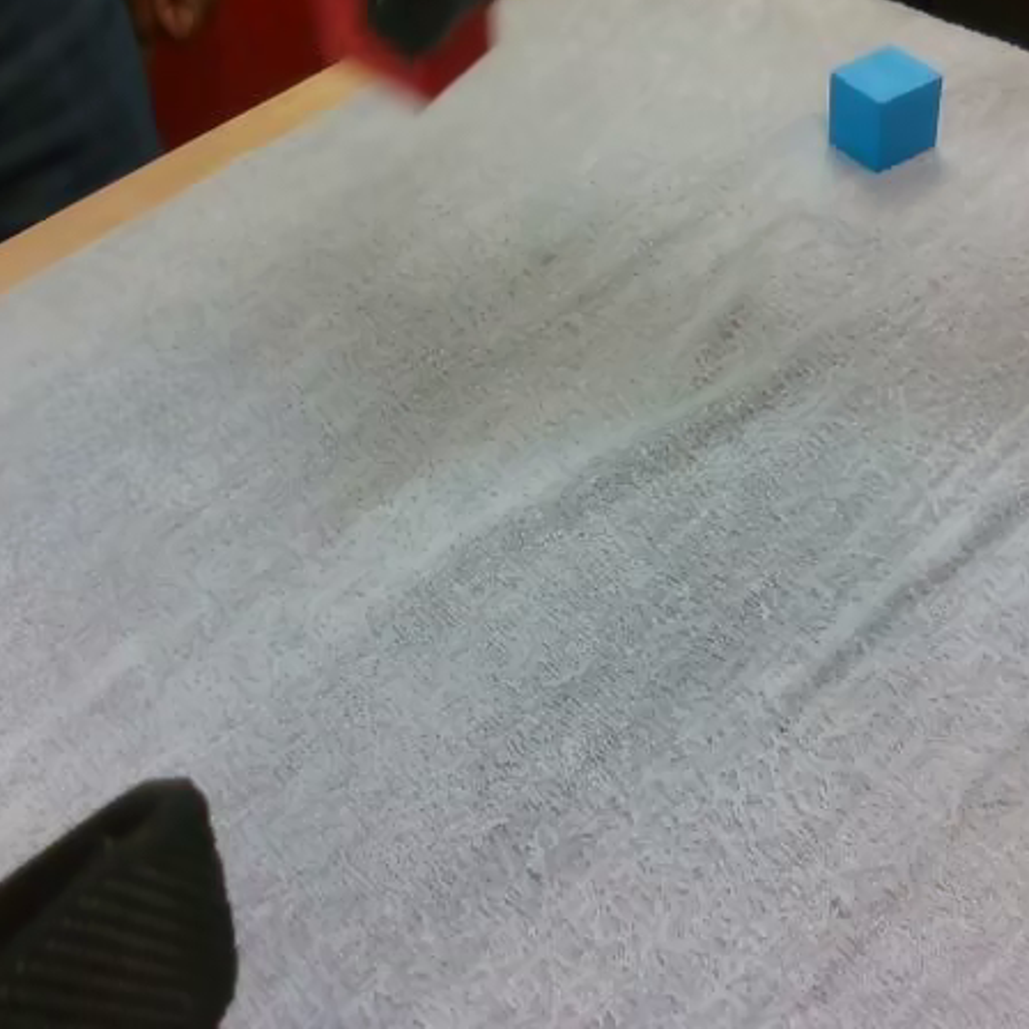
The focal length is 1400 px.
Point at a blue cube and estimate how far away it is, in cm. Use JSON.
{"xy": [883, 106], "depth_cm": 67.9}
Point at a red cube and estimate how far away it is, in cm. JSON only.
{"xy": [451, 58], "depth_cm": 42.9}
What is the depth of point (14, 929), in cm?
7.3
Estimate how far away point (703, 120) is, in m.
0.75
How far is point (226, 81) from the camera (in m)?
1.11
